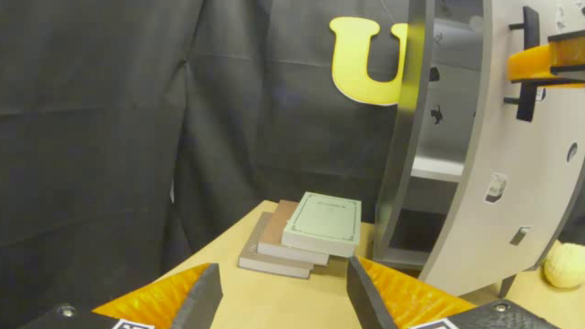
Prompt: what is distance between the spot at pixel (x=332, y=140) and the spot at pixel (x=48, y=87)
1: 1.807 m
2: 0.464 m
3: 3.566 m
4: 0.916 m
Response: 4

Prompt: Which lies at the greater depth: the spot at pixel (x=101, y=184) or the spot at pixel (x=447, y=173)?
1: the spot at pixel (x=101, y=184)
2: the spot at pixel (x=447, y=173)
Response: 1

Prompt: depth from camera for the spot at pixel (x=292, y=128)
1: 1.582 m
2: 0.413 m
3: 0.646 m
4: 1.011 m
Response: 4

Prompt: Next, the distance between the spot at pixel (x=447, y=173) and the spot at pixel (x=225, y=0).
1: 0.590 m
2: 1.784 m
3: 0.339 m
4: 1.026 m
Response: 4

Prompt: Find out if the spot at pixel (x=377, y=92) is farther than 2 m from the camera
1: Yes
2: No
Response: 2

